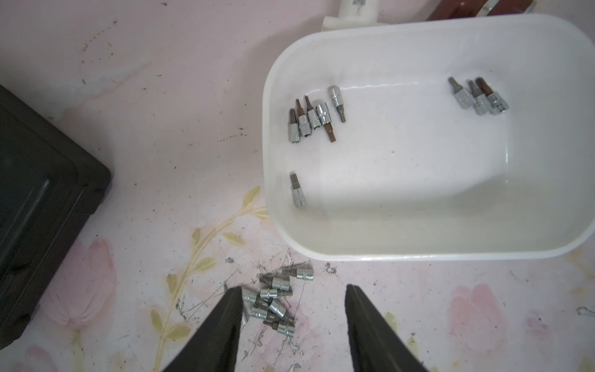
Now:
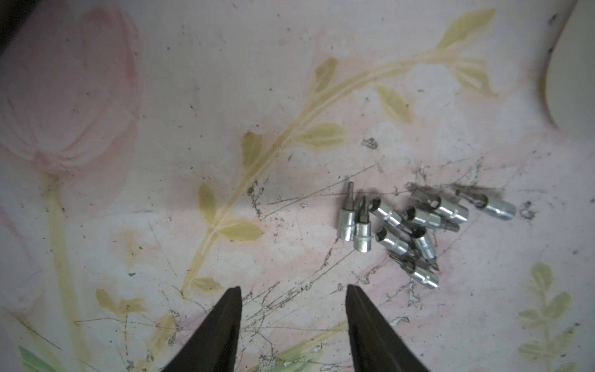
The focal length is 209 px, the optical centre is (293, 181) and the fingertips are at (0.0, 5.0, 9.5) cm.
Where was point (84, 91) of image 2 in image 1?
[90, 279]
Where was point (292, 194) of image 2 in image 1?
[199, 301]
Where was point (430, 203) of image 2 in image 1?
[268, 283]
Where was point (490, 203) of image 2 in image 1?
[298, 274]
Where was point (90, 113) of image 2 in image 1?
[94, 290]
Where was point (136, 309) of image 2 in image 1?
out of view
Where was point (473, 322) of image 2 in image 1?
[343, 354]
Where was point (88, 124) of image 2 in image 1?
[93, 295]
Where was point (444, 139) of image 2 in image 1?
[265, 246]
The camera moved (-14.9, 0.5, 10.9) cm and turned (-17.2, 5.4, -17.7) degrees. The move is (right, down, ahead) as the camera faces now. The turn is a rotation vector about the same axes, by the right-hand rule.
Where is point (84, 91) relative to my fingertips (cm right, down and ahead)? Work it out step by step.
Match in image 1: (90, 279)
Lens distortion: small, but non-square pixels can throw off triangulation
Depth by eye ≈ 11.9 cm
Right of the camera ≈ -12.0 cm
Down from the camera ≈ -4.8 cm
From the fingertips = (right, down, depth) - fingertips = (-12.0, -4.8, 11.9) - (0.0, 5.0, 9.5) = (-12.0, -9.8, 2.4) cm
Between the fingers? no
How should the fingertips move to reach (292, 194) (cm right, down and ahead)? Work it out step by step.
Match in image 1: (199, 301)
Lens distortion: small
Without the rotation = (199, 301) rotated by (17.2, -5.4, 17.7) degrees = (163, 199)
Parallax in x = 163 - 292 = -129 px
Pixels from centre = 163 - 293 = -130 px
Depth = (focal length · move right - pixels from centre · move ahead) / parallax = (209 · (-14.9) - (-130) · 10.9) / (-129) = (-3114.1 - (-1417)) / (-129) = -1697.1 / (-129) = 13.2 cm
Right of the camera = (x - centre x) · depth / focal length = (292 - 293) · 13.2 / 209 = -0.1 cm
Down from the camera = (y - centre y) · depth / focal length = (194 - 181) · 13.2 / 209 = 0.8 cm
From the fingertips = (right, down, depth) - fingertips = (-0.1, 0.8, 13.2) - (0.0, 5.0, 9.5) = (-0.1, -4.2, 3.7) cm
Between the fingers? no
